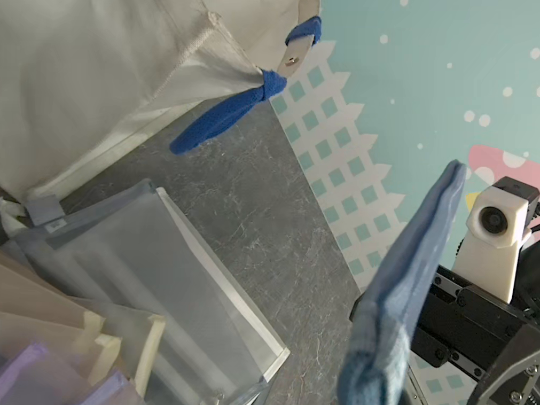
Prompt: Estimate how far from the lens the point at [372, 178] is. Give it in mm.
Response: 686 mm.

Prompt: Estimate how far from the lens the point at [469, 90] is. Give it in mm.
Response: 554 mm.

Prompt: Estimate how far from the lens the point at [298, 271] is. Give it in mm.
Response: 578 mm.

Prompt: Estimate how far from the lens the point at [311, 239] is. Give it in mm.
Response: 649 mm.

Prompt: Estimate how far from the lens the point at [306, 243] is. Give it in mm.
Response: 630 mm.

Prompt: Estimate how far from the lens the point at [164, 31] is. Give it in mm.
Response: 256 mm.

